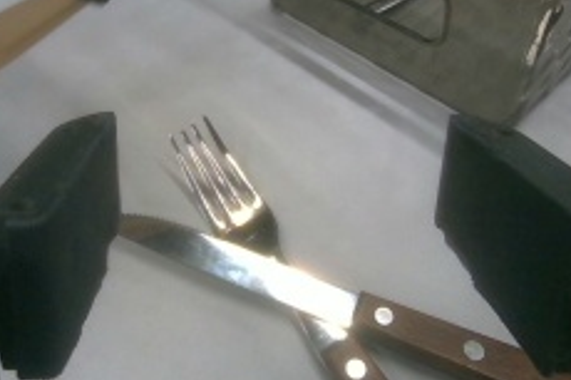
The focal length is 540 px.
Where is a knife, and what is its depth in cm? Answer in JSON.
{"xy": [480, 358], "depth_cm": 16.0}
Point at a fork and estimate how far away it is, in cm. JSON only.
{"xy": [229, 202], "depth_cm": 22.5}
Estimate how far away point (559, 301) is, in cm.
6.8
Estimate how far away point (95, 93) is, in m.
0.286
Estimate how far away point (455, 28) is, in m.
0.211
